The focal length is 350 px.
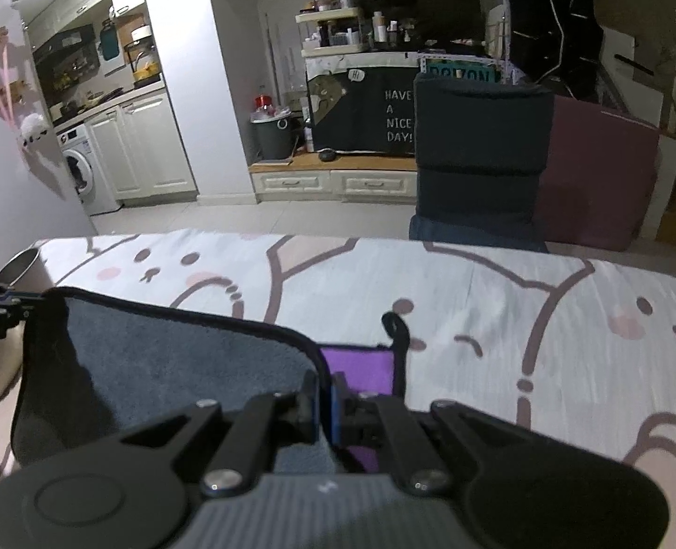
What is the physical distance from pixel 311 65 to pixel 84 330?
1.84m

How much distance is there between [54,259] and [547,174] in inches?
69.06

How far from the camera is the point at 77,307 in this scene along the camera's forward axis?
0.21 meters

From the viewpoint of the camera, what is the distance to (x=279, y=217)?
198.3 centimetres

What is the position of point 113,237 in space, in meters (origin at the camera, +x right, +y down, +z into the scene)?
(-0.370, -0.068, 0.489)

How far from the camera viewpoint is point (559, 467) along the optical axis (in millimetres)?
51

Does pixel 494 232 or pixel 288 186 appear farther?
pixel 288 186

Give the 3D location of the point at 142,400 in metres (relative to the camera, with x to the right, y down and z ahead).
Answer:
(-0.116, 0.073, 0.174)

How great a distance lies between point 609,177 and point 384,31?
51.36 inches

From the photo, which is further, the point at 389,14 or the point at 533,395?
the point at 389,14

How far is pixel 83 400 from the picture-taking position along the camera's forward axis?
0.17 m

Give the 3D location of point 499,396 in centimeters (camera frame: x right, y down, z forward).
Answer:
(12.0, 8.8, 22.7)

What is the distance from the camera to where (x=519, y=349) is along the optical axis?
0.26 m

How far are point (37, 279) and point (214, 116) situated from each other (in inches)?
72.50

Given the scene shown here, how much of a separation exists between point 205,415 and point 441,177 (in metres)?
0.94

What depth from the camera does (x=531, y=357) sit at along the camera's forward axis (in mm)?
248

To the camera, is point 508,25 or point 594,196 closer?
point 508,25

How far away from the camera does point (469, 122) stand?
78.7 centimetres

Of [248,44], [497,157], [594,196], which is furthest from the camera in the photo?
[248,44]

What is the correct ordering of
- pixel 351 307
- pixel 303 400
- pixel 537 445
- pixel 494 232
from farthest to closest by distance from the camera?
pixel 494 232 > pixel 351 307 > pixel 303 400 > pixel 537 445

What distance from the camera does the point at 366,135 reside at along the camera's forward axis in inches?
71.47

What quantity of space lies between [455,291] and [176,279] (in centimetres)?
30.4

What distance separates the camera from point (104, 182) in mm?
2304
